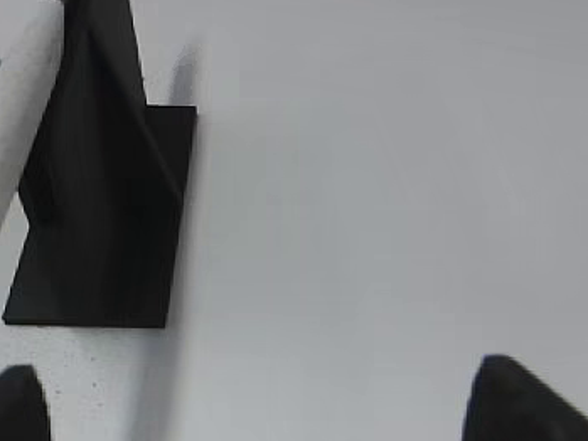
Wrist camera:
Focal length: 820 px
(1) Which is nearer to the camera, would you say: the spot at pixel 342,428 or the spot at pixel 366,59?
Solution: The spot at pixel 342,428.
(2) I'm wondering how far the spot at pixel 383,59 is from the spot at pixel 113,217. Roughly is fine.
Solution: Approximately 9 inches.
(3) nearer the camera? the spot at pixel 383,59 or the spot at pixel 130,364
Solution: The spot at pixel 130,364.
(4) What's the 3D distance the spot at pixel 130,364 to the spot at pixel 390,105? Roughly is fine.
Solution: Approximately 9 inches.
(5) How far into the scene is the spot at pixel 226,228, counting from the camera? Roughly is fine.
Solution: Approximately 17 inches.
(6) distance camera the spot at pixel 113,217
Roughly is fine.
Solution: Approximately 16 inches.
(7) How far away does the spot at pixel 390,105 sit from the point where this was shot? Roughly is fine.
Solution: Approximately 20 inches.
